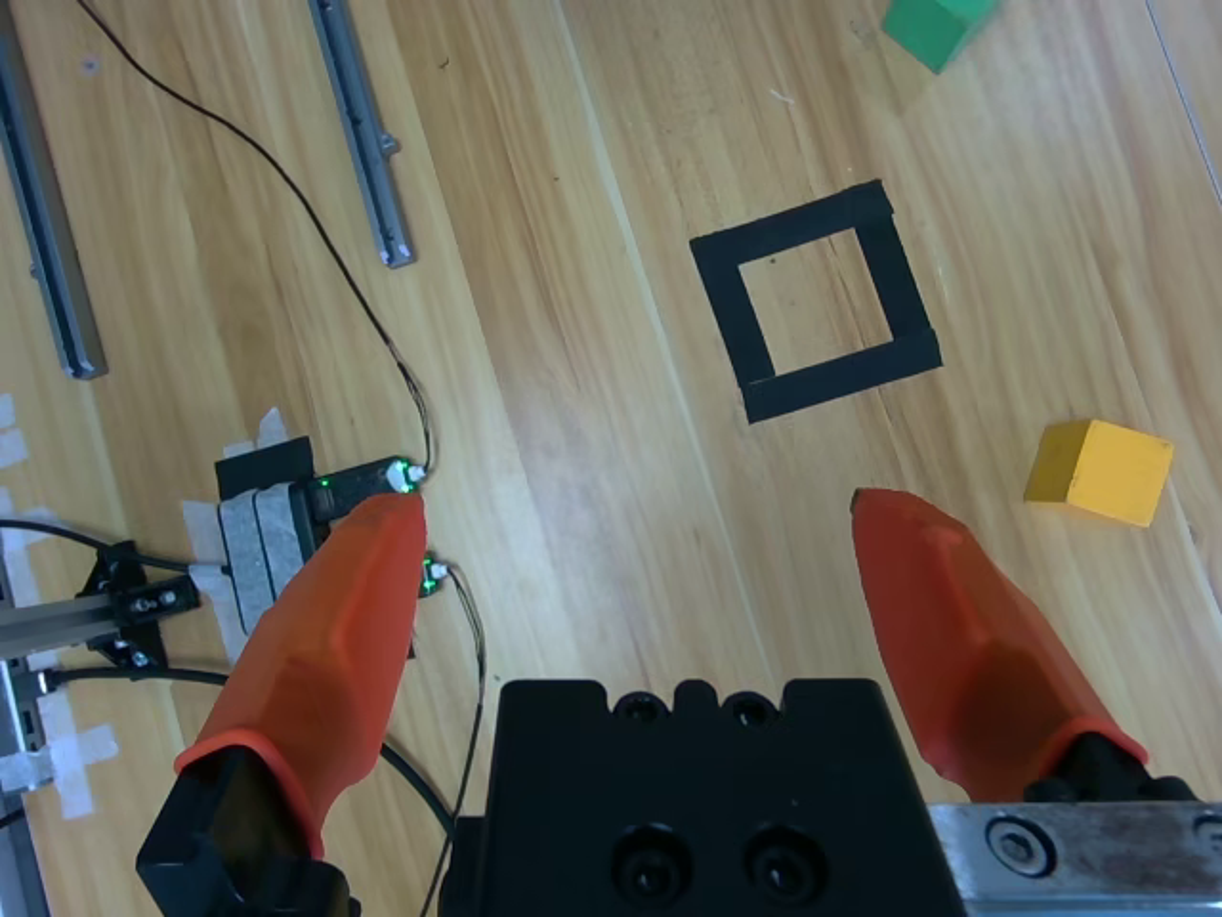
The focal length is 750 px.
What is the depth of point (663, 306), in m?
0.39
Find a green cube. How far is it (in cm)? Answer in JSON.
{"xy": [934, 29], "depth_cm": 36.1}
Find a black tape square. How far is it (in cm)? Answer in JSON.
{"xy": [816, 298], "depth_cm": 38.6}
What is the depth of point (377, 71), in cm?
41.0
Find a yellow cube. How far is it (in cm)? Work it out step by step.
Position in the image: (1098, 472)
Opposite edges: (1090, 512), (1110, 423)
Size in the image = sqrt((1110 - 1090)**2 + (512 - 423)**2) = 91 px
Real size ~ 4.1 cm
Distance from the camera = focal length * real size / size in the image = 750 * 4.1 / 91 = 33.8 cm
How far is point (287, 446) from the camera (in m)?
0.41
